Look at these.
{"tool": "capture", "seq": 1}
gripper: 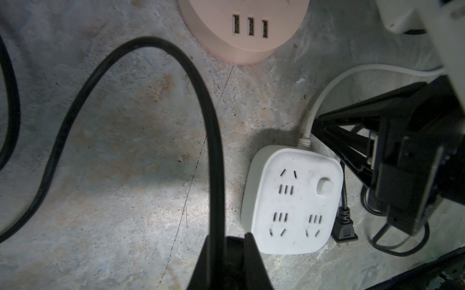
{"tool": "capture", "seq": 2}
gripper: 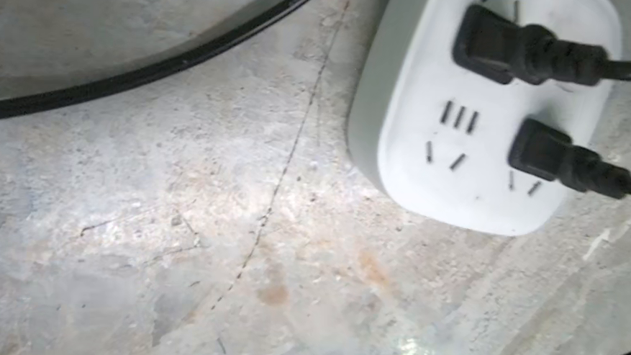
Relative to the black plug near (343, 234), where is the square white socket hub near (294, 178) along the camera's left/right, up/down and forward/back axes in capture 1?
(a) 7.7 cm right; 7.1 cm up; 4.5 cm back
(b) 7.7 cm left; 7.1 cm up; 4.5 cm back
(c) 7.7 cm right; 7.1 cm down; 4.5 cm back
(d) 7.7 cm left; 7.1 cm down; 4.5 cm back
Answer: b
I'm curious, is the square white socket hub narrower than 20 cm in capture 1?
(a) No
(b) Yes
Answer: b
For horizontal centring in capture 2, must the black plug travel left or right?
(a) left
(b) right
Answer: a
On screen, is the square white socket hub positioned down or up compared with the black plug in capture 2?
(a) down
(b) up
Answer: a
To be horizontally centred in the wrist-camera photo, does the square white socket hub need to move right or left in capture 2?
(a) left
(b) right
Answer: a
